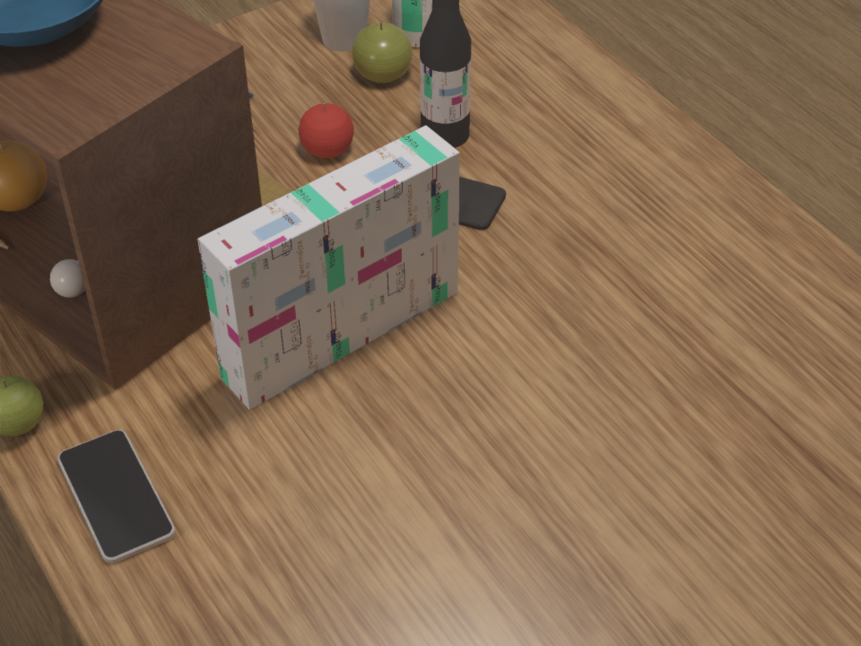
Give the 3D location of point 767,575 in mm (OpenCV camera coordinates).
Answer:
(311, 233, 1341)

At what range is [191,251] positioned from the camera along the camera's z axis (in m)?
1.483

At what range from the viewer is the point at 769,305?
1.581m

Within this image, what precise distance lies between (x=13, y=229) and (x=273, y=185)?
11.90 inches

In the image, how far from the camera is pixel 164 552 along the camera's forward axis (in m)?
1.362

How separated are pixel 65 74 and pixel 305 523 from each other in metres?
0.478

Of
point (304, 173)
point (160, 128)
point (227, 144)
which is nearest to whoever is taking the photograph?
point (160, 128)

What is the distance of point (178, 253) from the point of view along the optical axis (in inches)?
57.81

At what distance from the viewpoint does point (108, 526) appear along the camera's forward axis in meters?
1.373

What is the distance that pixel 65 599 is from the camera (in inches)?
52.23

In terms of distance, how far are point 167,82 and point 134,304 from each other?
0.772 ft

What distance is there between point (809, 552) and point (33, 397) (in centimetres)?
76.4

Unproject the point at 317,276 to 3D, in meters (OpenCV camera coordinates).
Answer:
(-0.110, -0.045, 1.424)

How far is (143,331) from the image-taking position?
1.485 m

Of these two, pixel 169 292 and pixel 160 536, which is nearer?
pixel 160 536

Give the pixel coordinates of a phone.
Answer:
(116, 496)

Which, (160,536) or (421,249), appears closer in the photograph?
(160,536)

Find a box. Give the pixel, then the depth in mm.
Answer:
(333,265), 1429 mm

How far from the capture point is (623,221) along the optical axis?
5.495 feet
